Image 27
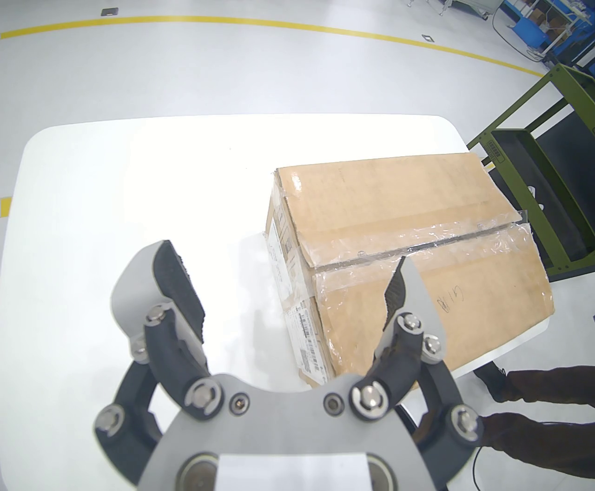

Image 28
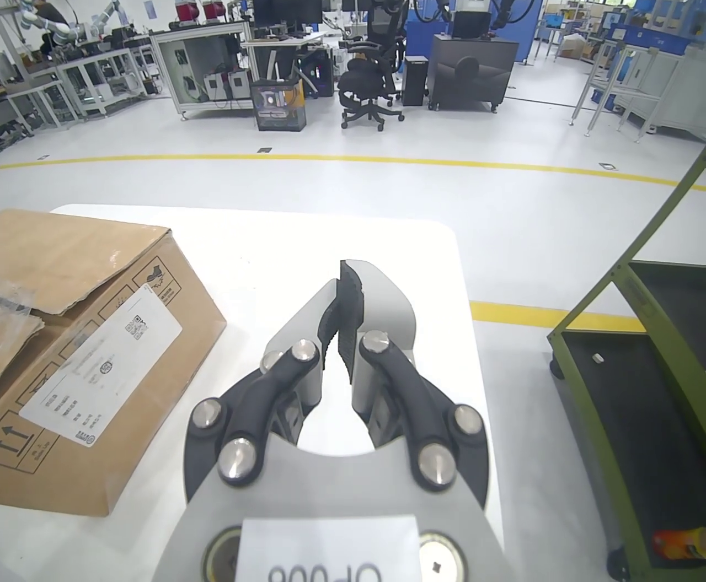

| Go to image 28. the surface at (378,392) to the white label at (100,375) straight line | 26 cm |
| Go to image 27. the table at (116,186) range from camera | 37 cm |
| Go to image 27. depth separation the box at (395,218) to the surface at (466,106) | 158 cm |
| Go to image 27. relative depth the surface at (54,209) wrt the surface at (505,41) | -241 cm |
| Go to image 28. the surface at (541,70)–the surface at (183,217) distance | 672 cm |
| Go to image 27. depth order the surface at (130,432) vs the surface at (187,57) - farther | The surface at (187,57) |
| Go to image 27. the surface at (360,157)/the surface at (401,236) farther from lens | The surface at (360,157) |
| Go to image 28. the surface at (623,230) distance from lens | 143 cm |
